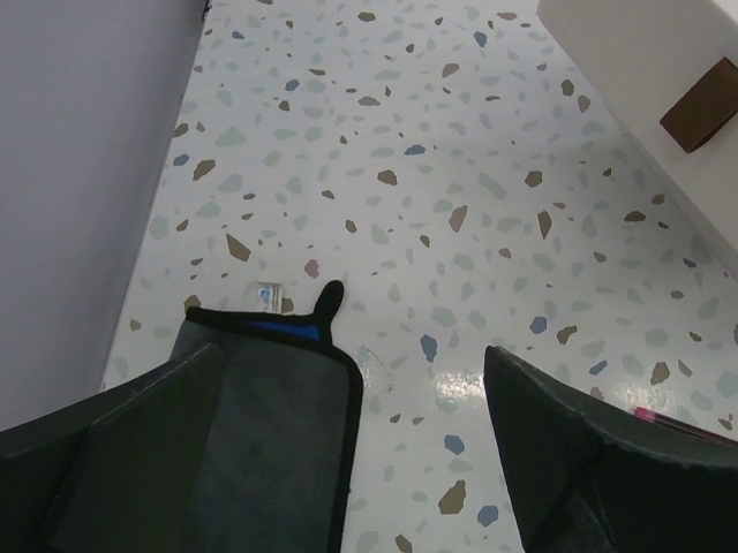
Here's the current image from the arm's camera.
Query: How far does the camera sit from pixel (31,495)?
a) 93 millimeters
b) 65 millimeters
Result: b)
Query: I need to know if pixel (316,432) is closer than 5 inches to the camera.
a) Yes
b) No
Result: b)
